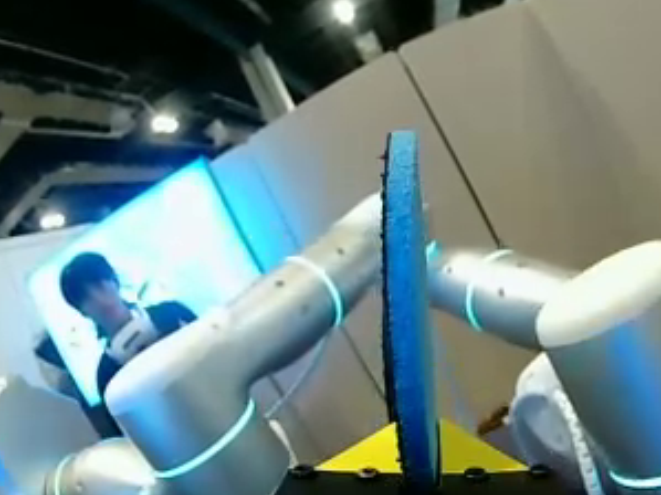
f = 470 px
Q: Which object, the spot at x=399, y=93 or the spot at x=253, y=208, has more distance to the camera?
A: the spot at x=253, y=208
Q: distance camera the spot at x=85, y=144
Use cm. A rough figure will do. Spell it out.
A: five hundred twenty-two centimetres
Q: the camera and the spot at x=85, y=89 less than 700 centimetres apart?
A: yes
